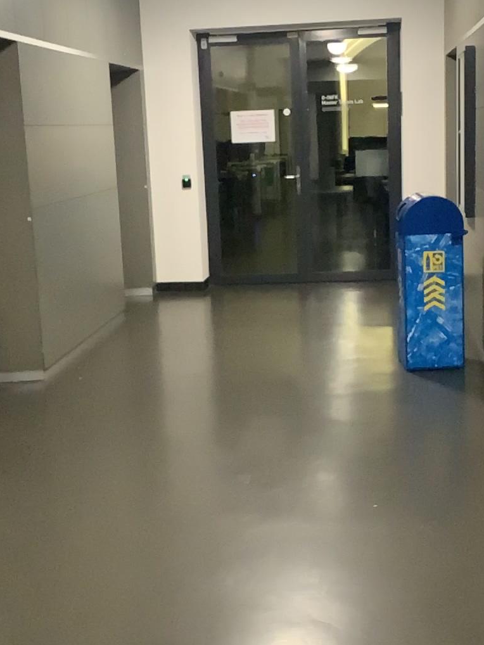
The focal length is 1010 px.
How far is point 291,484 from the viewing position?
14.3ft

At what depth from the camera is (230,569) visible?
355cm

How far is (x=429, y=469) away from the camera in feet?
14.5

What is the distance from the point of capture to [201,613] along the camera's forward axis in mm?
3247

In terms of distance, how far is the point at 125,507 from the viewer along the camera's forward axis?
4160 mm
